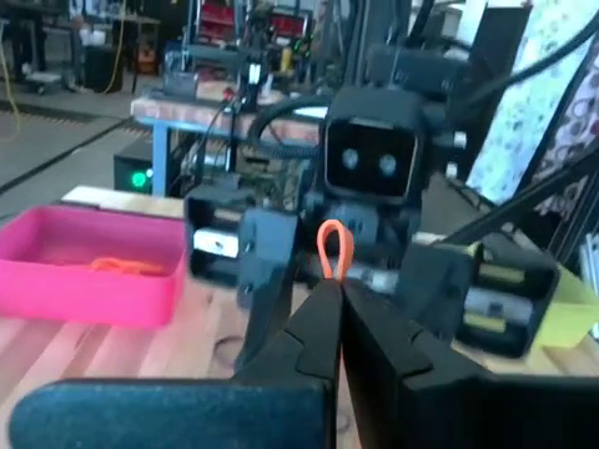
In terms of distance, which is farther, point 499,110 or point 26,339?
point 499,110

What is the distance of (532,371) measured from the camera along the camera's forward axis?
0.438 meters

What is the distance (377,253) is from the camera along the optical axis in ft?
0.656

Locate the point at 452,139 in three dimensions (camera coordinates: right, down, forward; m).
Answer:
(0.072, -0.040, 0.188)

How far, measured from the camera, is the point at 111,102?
492.8 centimetres

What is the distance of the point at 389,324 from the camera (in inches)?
2.98

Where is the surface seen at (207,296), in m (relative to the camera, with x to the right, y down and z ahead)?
(-0.106, 0.083, 0.469)

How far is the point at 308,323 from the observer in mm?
76

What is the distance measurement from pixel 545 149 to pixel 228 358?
3469mm

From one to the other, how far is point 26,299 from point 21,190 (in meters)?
2.714

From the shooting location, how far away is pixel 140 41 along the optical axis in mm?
5324

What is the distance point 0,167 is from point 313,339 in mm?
3502

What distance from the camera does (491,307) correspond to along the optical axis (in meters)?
0.185

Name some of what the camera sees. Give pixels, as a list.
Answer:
- orange band (332,250)

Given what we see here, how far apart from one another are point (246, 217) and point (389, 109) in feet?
0.272

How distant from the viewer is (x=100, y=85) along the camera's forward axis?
5.170 m

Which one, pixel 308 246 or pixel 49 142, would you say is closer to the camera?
pixel 308 246

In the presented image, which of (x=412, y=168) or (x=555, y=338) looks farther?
(x=555, y=338)
